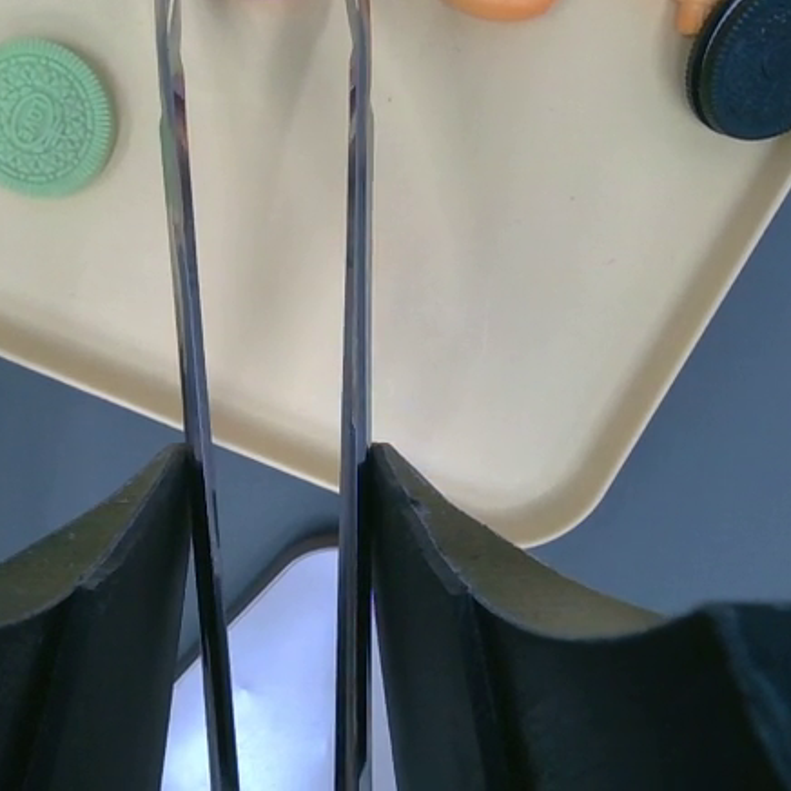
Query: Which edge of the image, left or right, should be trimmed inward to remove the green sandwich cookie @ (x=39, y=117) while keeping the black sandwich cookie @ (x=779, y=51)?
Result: left
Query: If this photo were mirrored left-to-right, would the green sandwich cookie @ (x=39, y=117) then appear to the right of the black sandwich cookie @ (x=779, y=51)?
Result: yes
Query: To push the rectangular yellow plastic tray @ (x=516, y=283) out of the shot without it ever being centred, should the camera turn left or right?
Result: left
